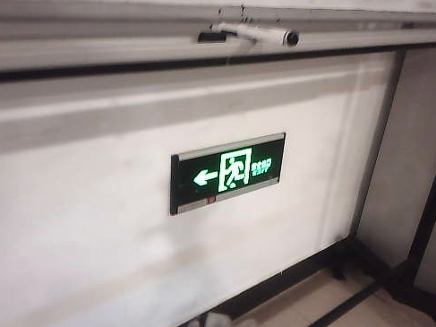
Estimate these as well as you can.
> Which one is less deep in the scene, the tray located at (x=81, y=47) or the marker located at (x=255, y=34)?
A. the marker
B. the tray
B.
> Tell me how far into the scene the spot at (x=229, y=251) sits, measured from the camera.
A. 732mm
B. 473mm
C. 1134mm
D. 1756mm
C.
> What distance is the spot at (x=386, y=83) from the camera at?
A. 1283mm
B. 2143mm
A.
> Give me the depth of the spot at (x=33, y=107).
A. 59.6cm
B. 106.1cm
A.
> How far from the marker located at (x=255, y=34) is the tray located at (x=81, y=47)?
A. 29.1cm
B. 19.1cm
B.
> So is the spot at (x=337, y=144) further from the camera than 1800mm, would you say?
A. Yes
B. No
B.
